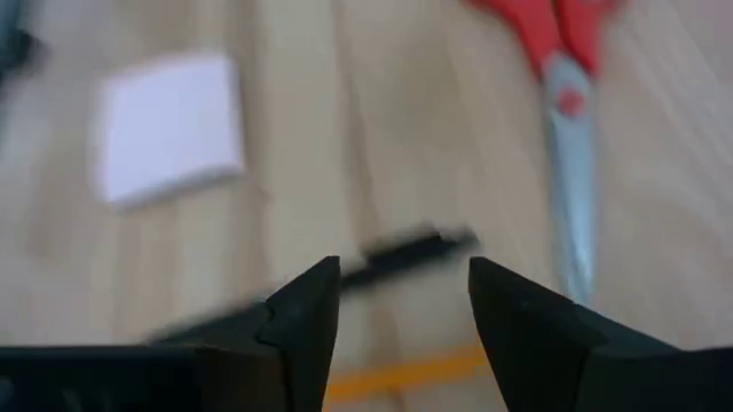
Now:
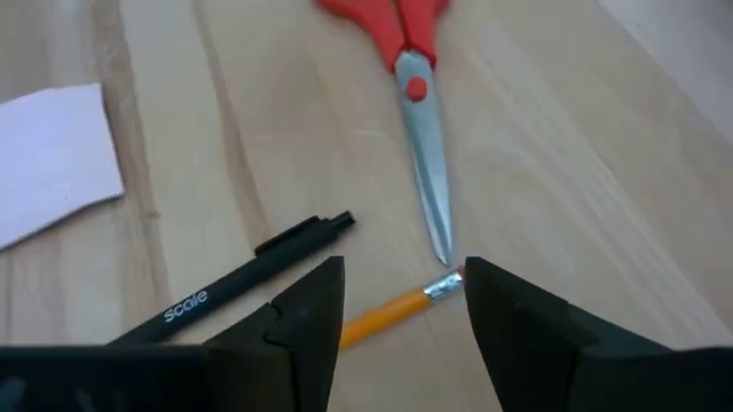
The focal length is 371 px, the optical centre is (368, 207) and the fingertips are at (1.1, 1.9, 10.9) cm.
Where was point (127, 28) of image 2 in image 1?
[267, 12]
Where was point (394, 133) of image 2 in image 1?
[533, 147]
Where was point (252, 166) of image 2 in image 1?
[371, 163]
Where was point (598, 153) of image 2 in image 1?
out of view
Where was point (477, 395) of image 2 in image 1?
out of view
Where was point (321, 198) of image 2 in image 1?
[440, 207]
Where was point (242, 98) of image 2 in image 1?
[368, 90]
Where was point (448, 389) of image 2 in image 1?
out of view
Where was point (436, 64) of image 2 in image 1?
[597, 78]
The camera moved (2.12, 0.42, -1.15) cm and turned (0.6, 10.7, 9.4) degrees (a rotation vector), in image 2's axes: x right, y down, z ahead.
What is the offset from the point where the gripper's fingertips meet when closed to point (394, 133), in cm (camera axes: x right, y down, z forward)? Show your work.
Match in image 1: (533, 147)
Lens distortion: small
Corrected for the turn = (533, 147) rotated by (-0.6, -10.7, -9.4) degrees = (445, 135)
Disparity in x = 445 - 394 = 51 px
Pixels from centre = 445 - 368 = 77 px
Depth = (focal length * move right - pixels from centre * move ahead) / disparity = (371 * 2.12 - 77 * (-1.15)) / 51 = (786.52 - (-88.55)) / 51 = 875.07 / 51 = 17.2 cm
Right of the camera = (x - centre x) * depth / focal length = (394 - 368) * 17.2 / 371 = 1.2 cm
Down from the camera = (y - centre y) * depth / focal length = (133 - 207) * 17.2 / 371 = -3.4 cm
Offset = (right, down, depth) - fingertips = (1.2, -3.4, 17.2) - (1.1, 1.9, 10.9) = (0.1, -5.3, 6.3) cm
Between the fingers? no
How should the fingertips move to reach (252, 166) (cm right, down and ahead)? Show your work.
Match in image 1: (371, 163)
Lens distortion: small
Corrected for the turn = (371, 163) rotated by (-0.6, -10.7, -9.4) degrees = (294, 172)
Disparity in x = 294 - 252 = 42 px
Pixels from centre = 294 - 368 = -74 px
Depth = (focal length * move right - pixels from centre * move ahead) / disparity = (371 * 2.12 - (-74) * (-1.15)) / 42 = (786.52 - 85.1) / 42 = 701.42 / 42 = 16.7 cm
Right of the camera = (x - centre x) * depth / focal length = (252 - 368) * 16.7 / 371 = -5.2 cm
Down from the camera = (y - centre y) * depth / focal length = (166 - 207) * 16.7 / 371 = -1.8 cm
Offset = (right, down, depth) - fingertips = (-5.2, -1.8, 16.7) - (1.1, 1.9, 10.9) = (-6.3, -3.7, 5.8) cm
Between the fingers? no
